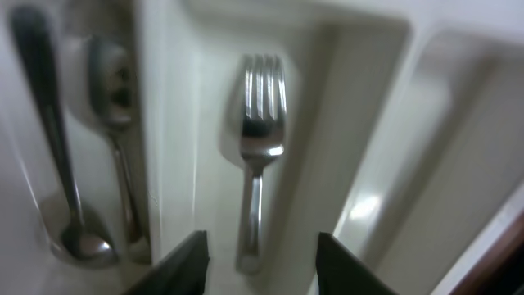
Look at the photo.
The along-axis distance from the fingertips to the fork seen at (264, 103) works out to 0.081 m.
To face the fork head-on, the hand should translate 0.003 m right and 0.029 m up.
